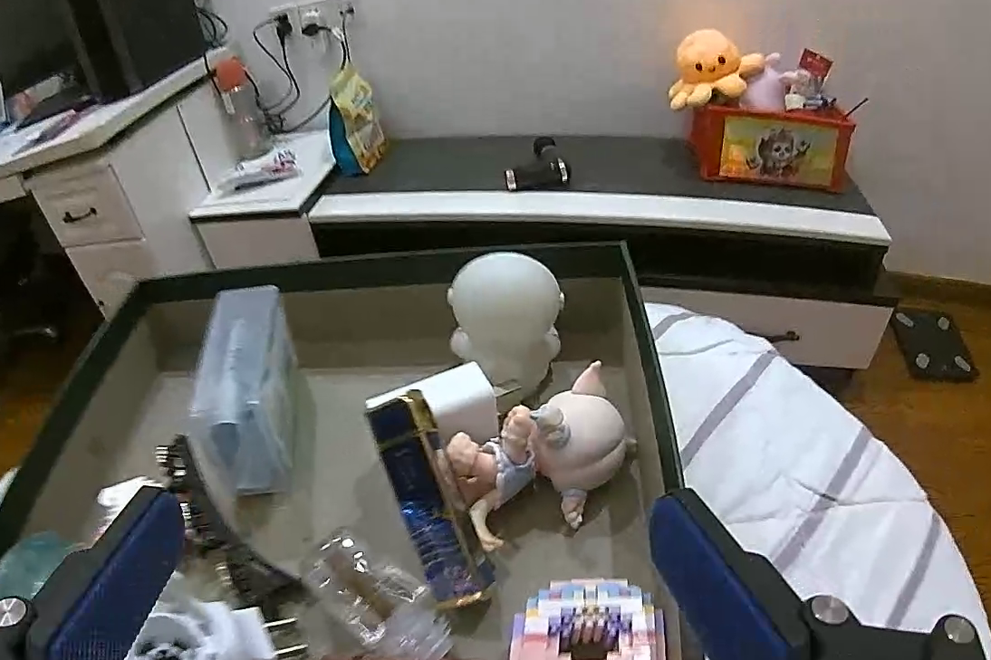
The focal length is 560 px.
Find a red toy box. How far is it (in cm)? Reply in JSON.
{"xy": [773, 145], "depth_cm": 84.7}
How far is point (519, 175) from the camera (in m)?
0.994
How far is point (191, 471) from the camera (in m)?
0.217
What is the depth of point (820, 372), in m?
0.961
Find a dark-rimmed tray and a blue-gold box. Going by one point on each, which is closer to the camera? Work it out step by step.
Dark-rimmed tray: pixel (641, 349), depth ≈ 21.4 cm
Blue-gold box: pixel (432, 502), depth ≈ 18.3 cm
Depths: 18.3 < 21.4
Answer: blue-gold box
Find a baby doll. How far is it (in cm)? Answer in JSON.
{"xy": [560, 439], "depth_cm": 19.1}
